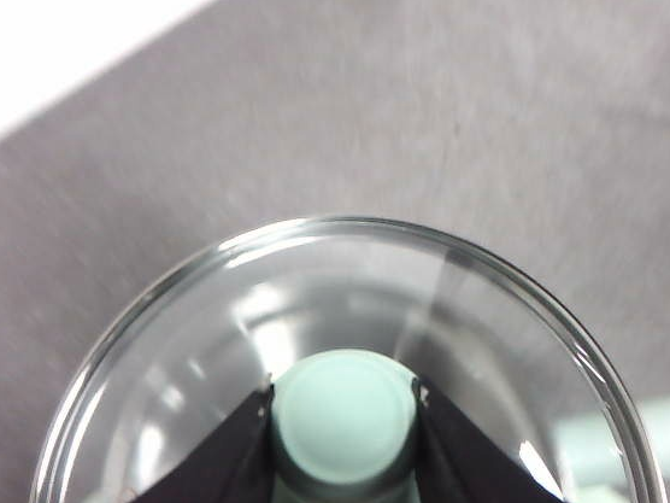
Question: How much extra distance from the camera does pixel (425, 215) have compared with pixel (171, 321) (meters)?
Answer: Pixel (425, 215) sits 0.248 meters further back.

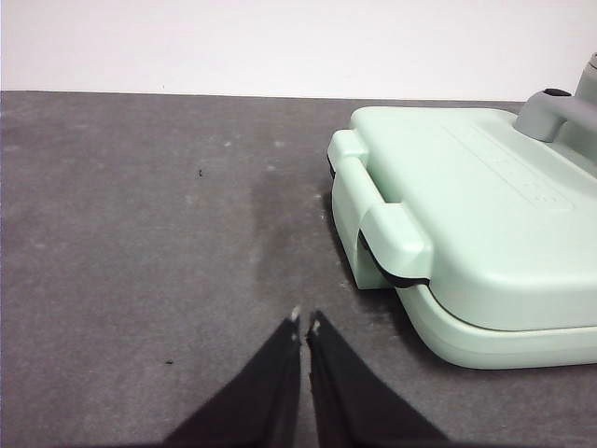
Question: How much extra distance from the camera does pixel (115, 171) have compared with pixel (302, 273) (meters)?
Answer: Pixel (115, 171) sits 0.113 meters further back.

